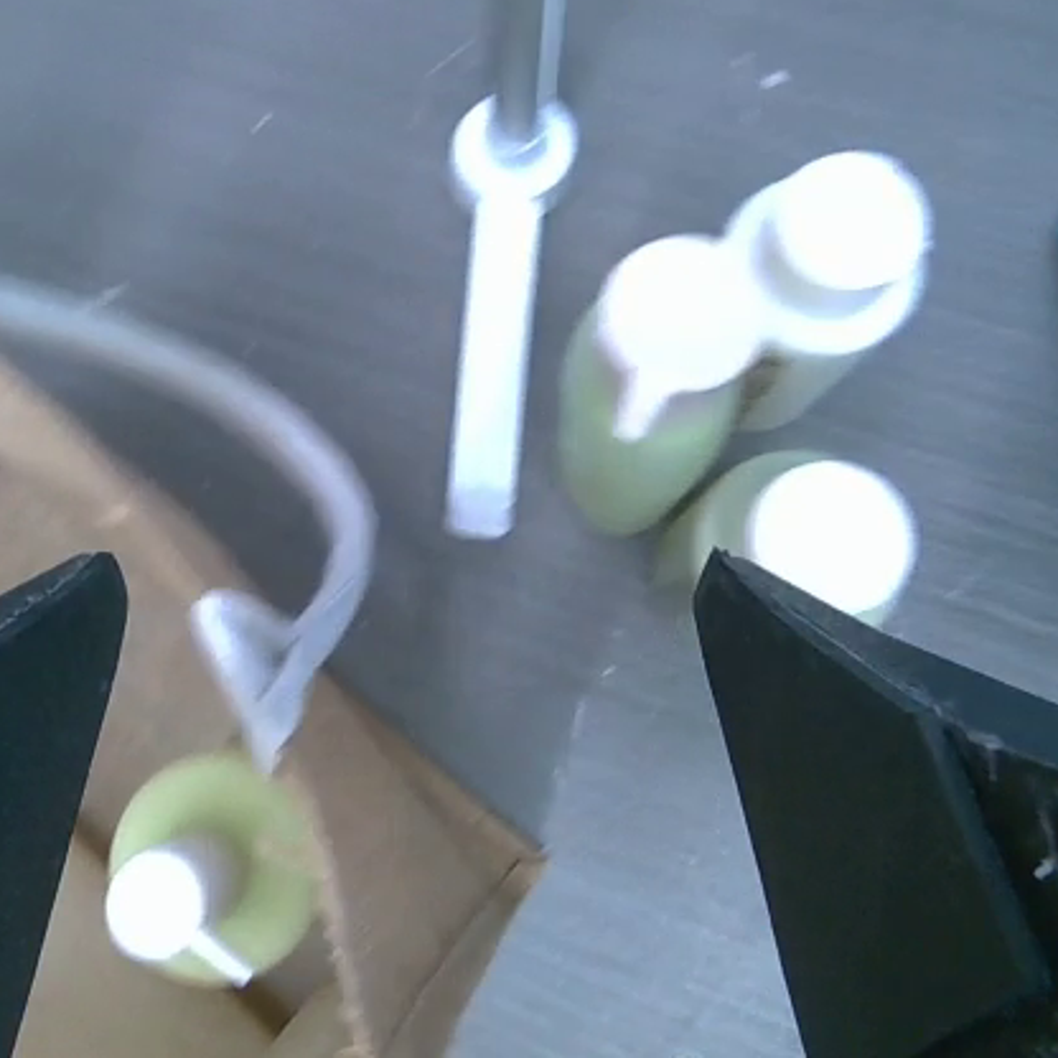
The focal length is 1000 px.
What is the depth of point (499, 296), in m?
0.468
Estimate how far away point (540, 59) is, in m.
0.398
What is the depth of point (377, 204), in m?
0.506
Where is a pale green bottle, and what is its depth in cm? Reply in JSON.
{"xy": [827, 525], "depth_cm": 29.9}
